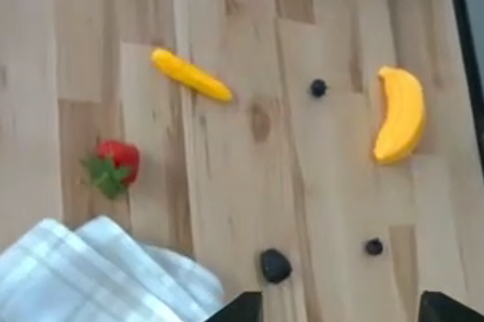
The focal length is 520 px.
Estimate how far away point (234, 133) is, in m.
0.420
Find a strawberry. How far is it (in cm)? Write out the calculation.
Pixel: (112, 162)
Opposite edges: (96, 185), (132, 145)
Size in the image = sqrt((132 - 96)^2 + (185 - 145)^2) = 54 px
True size: about 3.7 cm
Depth = focal length * true size / size in the image = 520 * 3.7 / 54 = 35.6 cm
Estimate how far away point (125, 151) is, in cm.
34.7
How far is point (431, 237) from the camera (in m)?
0.499
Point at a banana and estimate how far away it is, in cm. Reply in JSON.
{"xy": [401, 130], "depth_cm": 46.7}
